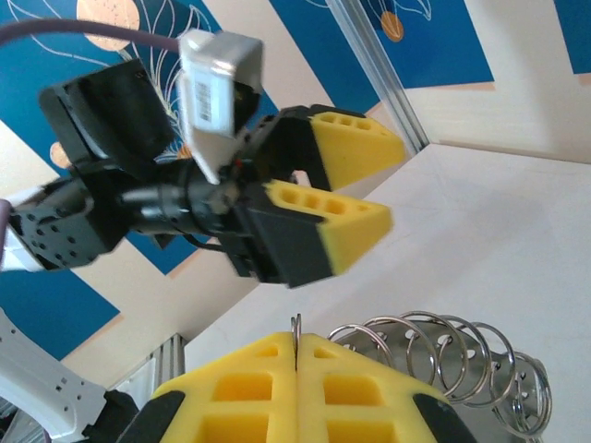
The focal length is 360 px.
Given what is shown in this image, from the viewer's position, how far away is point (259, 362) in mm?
74

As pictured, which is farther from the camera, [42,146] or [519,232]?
[42,146]

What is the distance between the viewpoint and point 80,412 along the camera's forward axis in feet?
1.51

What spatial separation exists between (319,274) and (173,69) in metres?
0.63

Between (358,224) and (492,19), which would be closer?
(358,224)

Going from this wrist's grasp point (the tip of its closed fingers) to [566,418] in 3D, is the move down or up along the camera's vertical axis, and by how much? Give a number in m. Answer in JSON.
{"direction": "down", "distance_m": 0.134}

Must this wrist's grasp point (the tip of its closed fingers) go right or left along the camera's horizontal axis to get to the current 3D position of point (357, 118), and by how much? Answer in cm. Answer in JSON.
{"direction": "right", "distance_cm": 4.2}

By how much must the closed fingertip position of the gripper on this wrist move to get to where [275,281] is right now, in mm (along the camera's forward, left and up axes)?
(123, 12, -2)

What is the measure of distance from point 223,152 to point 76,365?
799 mm

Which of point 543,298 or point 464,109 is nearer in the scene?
point 543,298

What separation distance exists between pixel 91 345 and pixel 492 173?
0.87 m

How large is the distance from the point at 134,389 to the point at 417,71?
0.87 metres

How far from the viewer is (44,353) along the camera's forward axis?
1.505 feet

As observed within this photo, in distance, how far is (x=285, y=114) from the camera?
24.8cm

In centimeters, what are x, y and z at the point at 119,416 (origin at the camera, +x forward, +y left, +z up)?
(49.4, 23.9, -26.9)

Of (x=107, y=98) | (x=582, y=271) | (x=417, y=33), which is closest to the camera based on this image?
(x=107, y=98)

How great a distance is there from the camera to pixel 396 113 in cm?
82.7

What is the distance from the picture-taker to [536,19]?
1.460 ft

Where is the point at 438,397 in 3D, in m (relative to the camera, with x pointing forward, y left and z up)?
(0.062, -0.025, -0.030)

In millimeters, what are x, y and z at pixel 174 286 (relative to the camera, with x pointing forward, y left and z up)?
(798, 263, -144)

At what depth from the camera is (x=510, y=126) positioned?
0.60 metres

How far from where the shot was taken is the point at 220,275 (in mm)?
823

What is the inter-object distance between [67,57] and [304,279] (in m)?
0.67

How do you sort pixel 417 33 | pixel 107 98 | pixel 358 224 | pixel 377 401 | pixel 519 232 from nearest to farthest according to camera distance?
pixel 377 401 < pixel 358 224 < pixel 107 98 < pixel 519 232 < pixel 417 33

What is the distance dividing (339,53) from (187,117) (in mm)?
662

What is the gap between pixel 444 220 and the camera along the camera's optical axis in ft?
1.94

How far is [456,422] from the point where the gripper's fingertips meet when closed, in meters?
0.04
